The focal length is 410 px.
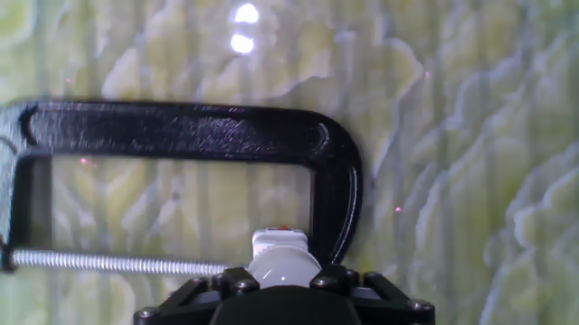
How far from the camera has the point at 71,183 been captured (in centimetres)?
31.2

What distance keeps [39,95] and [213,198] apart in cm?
15.1

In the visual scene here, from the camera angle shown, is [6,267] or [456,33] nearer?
[6,267]

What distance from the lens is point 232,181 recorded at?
325 mm

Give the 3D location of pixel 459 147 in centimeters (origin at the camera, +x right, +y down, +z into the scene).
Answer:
(14.0, -1.0, 34.4)

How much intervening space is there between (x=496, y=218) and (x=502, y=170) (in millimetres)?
41

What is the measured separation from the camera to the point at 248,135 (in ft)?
1.024

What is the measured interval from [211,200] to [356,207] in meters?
0.115

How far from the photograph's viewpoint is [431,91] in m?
0.342

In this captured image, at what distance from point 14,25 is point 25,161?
0.105 meters

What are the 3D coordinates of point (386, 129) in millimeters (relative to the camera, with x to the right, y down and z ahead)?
(78, -24, 337)

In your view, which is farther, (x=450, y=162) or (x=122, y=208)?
(x=450, y=162)

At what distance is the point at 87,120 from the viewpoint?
30.2 centimetres

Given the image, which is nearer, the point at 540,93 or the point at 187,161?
the point at 187,161

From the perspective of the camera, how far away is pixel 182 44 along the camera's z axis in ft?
1.058

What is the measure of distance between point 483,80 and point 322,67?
13.8 centimetres

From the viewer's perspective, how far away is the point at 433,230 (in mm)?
341

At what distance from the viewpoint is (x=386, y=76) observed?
0.338 meters

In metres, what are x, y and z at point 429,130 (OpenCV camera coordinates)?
(0.114, -0.024, 0.341)

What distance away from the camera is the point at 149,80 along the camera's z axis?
12.58 inches
